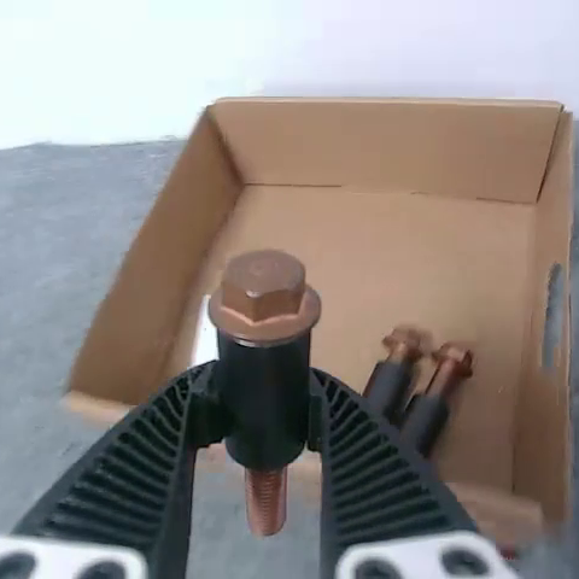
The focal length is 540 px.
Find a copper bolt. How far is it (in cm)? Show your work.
Pixel: (454, 358)
Edges: (444, 397), (457, 344)
Span in the image = √((457 - 444)² + (397 - 344)²) = 55 px
Actual span ≈ 2.6 cm
Depth = focal length · actual span / span in the image = 540 · 2.6 / 55 = 25.5 cm
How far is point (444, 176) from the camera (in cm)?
31.4
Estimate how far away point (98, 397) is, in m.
0.247
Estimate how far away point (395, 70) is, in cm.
34.5
